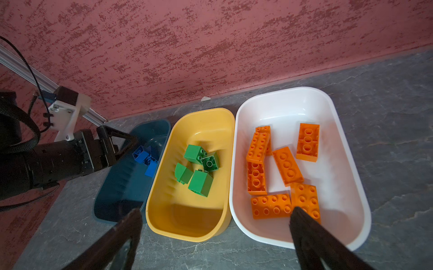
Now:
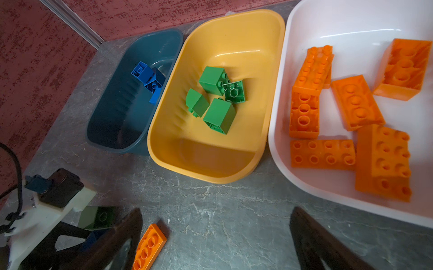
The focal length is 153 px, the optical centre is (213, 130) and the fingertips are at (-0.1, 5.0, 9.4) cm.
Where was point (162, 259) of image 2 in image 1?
out of view
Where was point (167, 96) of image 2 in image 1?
[160, 171]
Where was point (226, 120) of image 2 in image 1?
[205, 186]
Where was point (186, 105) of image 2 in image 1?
[175, 177]
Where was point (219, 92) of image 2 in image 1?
[199, 163]
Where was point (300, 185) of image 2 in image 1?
[249, 235]
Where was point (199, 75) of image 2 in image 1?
[184, 149]
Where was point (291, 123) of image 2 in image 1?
[248, 185]
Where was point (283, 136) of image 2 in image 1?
[244, 195]
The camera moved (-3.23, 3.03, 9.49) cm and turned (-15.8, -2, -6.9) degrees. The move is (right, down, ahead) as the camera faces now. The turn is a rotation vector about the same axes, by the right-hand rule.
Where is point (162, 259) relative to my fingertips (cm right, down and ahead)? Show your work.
In image 1: out of view, so can't triangulate
Estimated depth ≈ 21.4 cm
Right of the camera ≈ -7.2 cm
Down from the camera ≈ 17.0 cm
From the fingertips = (right, down, depth) - fingertips = (-7.2, 17.0, 21.4) - (-0.1, 5.0, 9.4) = (-7.1, 12.0, 12.0) cm
Is that point where the fingertips would close? no
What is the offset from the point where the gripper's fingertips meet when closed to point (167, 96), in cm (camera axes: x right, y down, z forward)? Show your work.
In image 1: (160, 171)
Lens distortion: small, but non-square pixels can throw off triangulation
Estimated depth ≈ 24.2 cm
Right of the camera ≈ -7.4 cm
Down from the camera ≈ -5.2 cm
From the fingertips = (right, down, depth) - fingertips = (-7.4, -5.2, 24.2) - (-0.1, 5.0, 9.4) = (-7.3, -10.2, 14.8) cm
Is that point where the fingertips would close? no
